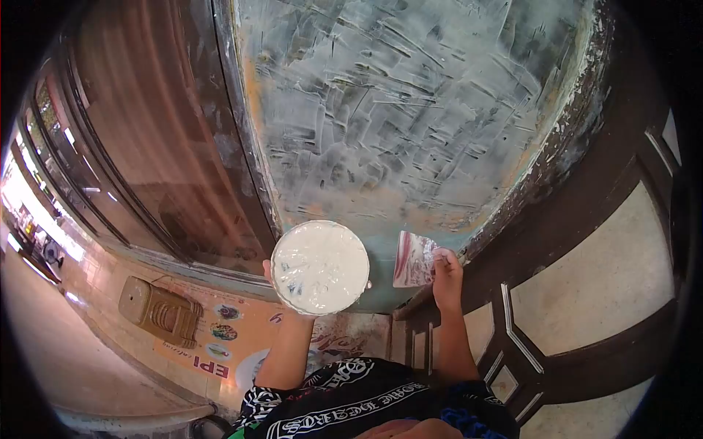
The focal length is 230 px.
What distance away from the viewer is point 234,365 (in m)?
1.181

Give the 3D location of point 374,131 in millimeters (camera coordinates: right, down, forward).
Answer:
(56, -160, 367)

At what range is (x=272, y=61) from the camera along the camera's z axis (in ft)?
0.878

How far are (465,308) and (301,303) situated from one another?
26.65 inches

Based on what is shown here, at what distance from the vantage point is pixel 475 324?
24.19 inches

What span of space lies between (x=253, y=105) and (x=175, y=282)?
181.1 cm

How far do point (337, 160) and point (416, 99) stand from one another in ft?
0.644

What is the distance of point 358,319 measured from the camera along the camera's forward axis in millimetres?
1476

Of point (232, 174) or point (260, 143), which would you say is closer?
point (260, 143)

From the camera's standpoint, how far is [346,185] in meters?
0.487

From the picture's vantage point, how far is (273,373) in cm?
35.4

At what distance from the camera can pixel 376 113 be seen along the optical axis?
0.338 m

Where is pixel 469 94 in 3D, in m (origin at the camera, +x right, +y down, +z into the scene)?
(0.202, -0.206, 0.274)

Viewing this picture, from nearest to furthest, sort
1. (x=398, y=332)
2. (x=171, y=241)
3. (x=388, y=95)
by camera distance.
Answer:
(x=388, y=95)
(x=171, y=241)
(x=398, y=332)

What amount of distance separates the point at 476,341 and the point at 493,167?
55.8cm

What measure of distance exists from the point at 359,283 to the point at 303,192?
0.275 meters

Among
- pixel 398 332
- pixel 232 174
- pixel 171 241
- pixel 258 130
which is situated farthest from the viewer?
pixel 398 332

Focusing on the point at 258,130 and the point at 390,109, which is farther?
the point at 258,130

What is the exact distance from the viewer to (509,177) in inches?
15.52

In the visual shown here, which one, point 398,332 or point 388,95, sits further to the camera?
point 398,332

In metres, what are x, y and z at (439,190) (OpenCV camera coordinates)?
(0.212, -0.073, 0.461)

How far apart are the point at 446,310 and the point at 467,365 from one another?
0.453 ft

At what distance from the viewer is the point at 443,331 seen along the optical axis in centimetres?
40.6
